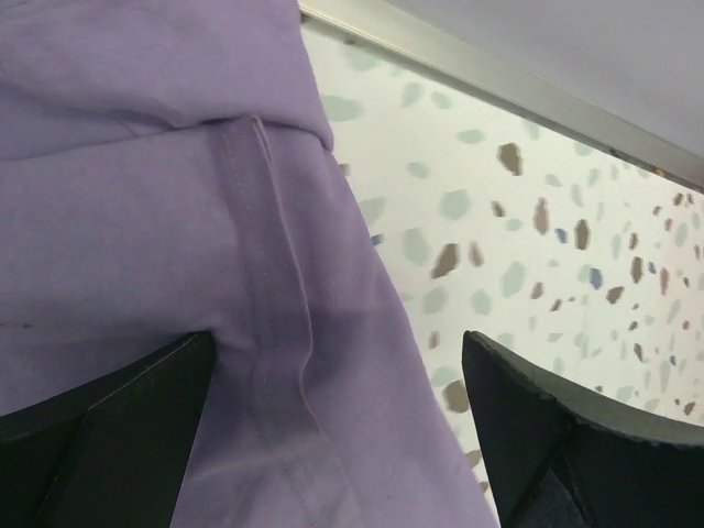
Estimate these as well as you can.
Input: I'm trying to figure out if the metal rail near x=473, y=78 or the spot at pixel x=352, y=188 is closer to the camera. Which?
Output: The spot at pixel x=352, y=188 is in front.
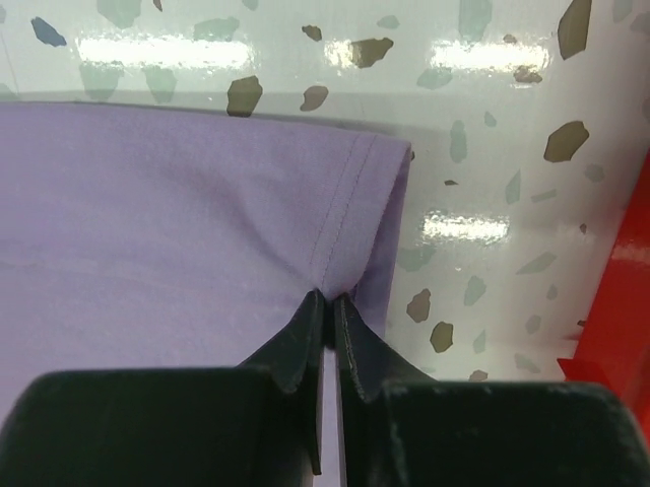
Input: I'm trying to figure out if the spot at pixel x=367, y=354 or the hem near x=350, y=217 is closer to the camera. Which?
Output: The spot at pixel x=367, y=354 is in front.
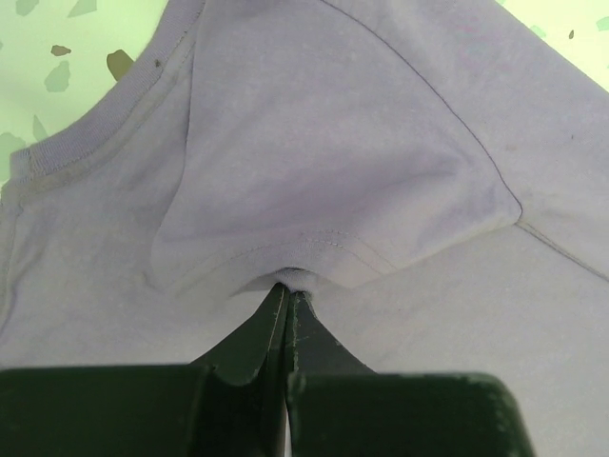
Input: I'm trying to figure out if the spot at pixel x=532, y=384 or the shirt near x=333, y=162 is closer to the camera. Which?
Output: The shirt near x=333, y=162 is in front.
